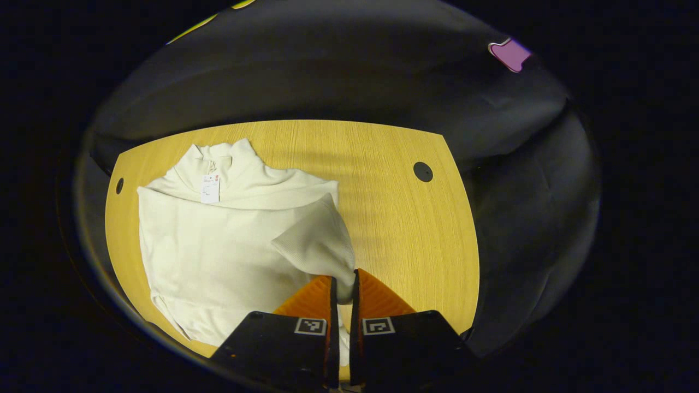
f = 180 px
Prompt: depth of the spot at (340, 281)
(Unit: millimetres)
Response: 120 mm

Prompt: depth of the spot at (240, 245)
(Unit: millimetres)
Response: 202 mm

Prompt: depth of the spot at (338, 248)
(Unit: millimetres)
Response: 154 mm

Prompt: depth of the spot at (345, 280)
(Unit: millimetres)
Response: 121 mm

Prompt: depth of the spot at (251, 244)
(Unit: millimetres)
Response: 205 mm

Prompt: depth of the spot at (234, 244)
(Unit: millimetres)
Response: 202 mm

